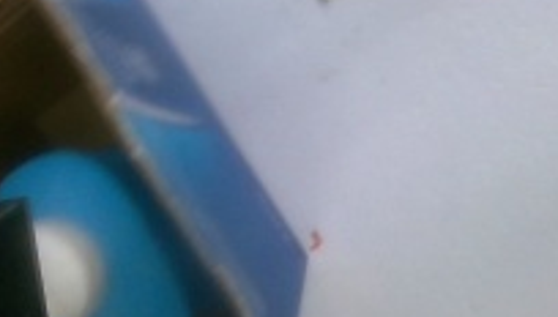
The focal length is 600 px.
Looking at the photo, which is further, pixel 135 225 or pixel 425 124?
pixel 425 124

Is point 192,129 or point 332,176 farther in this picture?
point 332,176

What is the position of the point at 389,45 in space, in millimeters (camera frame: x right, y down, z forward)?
(60, -62, 331)

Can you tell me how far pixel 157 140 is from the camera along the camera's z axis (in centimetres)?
19.5

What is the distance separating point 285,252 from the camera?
0.292m

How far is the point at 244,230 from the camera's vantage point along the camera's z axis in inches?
9.36

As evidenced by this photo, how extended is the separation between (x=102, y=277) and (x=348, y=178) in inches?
7.59

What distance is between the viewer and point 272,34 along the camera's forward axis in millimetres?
334

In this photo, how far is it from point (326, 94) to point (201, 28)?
0.079 meters

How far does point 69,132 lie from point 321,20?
156mm

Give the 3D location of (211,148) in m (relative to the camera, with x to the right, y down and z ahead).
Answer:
(-0.031, -0.004, 0.274)

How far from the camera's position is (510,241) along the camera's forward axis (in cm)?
33.7

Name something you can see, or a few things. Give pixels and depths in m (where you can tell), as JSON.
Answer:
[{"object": "bottle", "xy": [118, 293], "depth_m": 0.176}, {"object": "box", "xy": [146, 88]}]

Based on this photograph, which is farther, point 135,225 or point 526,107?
point 526,107

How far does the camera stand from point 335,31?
332mm

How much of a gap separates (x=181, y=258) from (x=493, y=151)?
20.8 centimetres

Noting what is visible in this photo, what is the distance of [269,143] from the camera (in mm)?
340

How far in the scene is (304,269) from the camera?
0.318m
